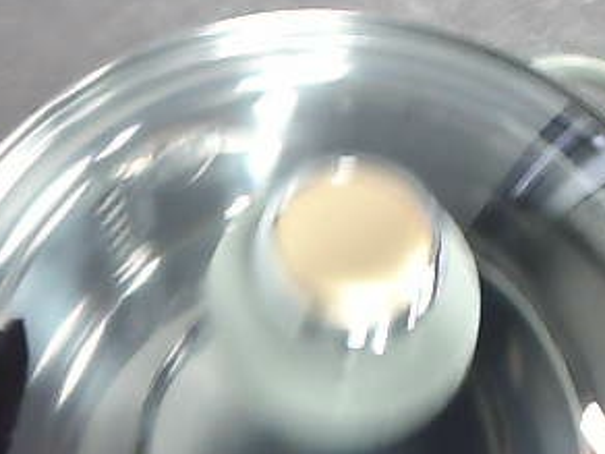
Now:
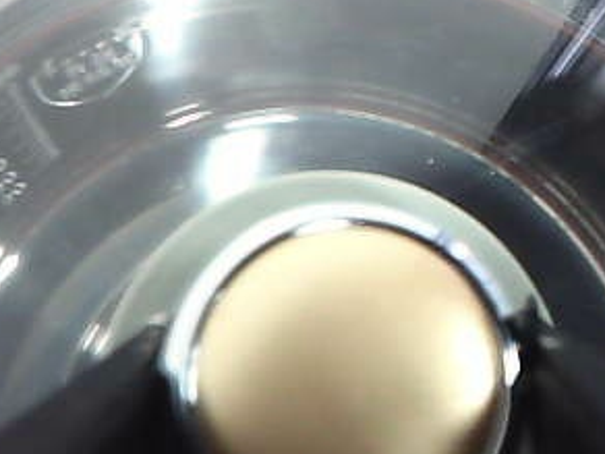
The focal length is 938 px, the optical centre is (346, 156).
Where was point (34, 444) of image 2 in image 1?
on the gripper
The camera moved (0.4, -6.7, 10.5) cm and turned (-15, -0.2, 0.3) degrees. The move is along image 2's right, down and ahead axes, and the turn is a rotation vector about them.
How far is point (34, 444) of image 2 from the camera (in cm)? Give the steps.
Same point in image 1: it moves with the camera, so can't triangulate
Depth by eye: about 9.4 cm
